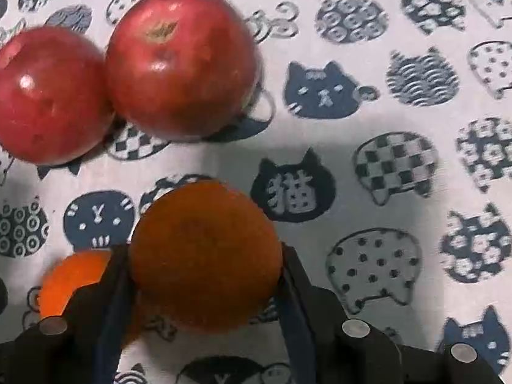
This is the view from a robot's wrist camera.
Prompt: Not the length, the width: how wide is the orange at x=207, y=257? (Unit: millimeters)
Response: 42mm

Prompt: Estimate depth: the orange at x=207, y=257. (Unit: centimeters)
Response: 9.3cm

